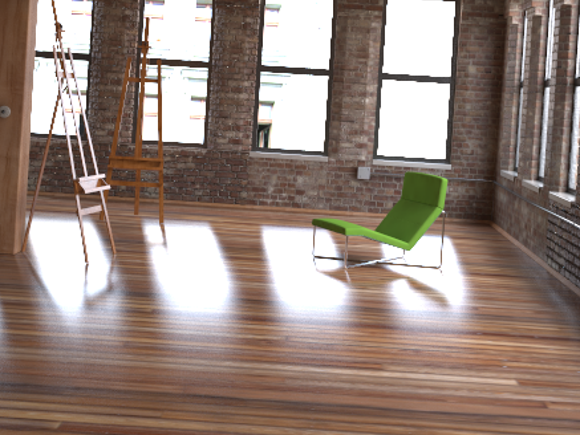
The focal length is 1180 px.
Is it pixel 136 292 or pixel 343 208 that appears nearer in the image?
pixel 136 292

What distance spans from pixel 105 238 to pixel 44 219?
1.36 m

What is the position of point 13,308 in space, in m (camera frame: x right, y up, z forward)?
(-1.70, -0.55, 7.38)

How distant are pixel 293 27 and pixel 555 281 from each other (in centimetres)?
564

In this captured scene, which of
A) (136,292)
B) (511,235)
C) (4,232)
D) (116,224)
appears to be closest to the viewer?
(136,292)

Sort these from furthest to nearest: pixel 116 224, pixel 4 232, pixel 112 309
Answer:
pixel 116 224 → pixel 4 232 → pixel 112 309

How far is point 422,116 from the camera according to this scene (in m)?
14.3

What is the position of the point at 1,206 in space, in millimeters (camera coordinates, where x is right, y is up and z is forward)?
(-2296, 97, 9467)

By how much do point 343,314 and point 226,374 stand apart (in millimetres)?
1914

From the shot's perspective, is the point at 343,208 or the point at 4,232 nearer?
the point at 4,232

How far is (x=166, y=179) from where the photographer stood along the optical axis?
46.8ft

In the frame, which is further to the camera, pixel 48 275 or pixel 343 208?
pixel 343 208

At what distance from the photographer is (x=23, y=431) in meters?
4.89

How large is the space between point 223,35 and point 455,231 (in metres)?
3.66

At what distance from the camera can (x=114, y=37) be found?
46.3 feet

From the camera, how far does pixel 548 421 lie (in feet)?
18.1

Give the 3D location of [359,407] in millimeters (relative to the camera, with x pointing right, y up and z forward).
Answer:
(322, -879, 5559)

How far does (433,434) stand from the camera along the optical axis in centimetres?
520

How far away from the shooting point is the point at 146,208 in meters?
13.5

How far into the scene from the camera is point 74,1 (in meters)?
14.3

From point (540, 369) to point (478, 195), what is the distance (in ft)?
25.4

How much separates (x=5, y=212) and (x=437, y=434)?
5.26 meters

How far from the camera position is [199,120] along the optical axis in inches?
565
